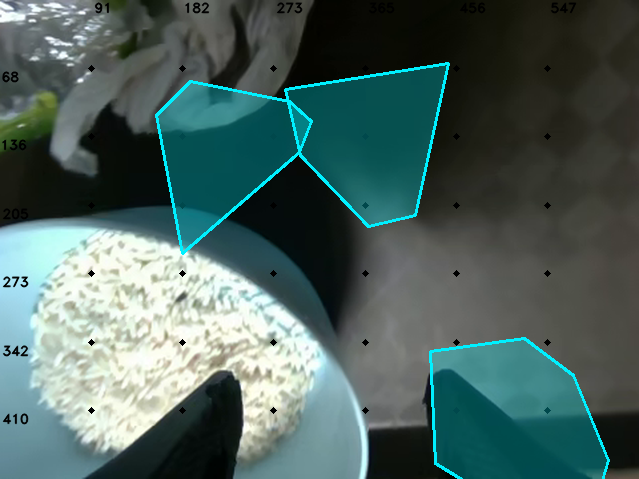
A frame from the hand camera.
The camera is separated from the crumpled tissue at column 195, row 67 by 0.082 m.
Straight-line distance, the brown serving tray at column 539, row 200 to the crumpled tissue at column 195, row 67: 0.100 m.
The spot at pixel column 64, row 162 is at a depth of 0.094 m.
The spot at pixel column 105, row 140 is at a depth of 0.128 m.
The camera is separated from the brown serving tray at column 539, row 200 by 0.125 m.
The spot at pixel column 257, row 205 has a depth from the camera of 0.132 m.
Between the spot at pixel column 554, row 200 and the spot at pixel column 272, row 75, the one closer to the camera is the spot at pixel column 272, row 75.
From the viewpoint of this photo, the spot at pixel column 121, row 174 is 0.131 m away.
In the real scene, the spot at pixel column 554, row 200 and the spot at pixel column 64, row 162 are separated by 0.128 m, point to point.
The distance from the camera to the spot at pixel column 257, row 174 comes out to 0.128 m.
